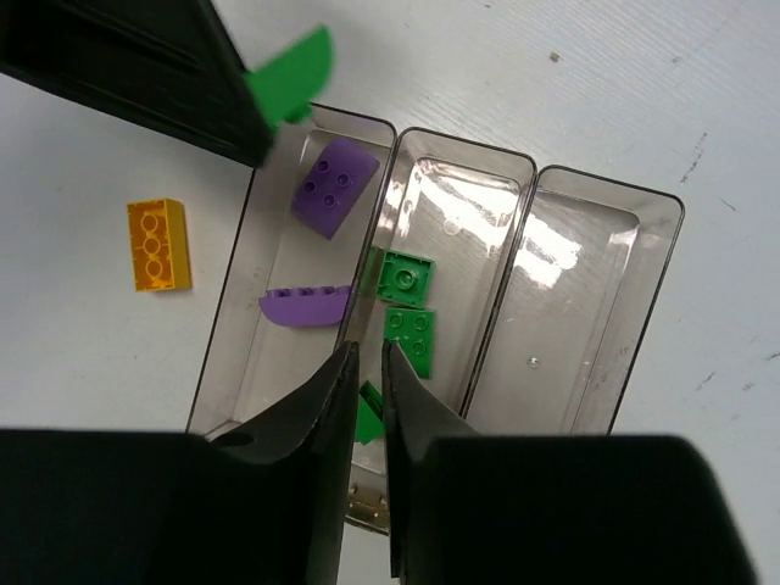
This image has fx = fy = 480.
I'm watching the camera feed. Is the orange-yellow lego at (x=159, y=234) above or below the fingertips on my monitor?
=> Above.
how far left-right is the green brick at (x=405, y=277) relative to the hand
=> Right: 1.5 cm.
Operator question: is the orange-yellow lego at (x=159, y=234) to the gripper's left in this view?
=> Yep.
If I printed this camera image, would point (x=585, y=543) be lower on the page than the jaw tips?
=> Yep.
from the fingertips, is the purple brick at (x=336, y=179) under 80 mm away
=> Nope.
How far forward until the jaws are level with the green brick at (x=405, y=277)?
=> 12.8 cm.
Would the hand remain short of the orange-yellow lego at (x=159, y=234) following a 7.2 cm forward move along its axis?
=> Yep.
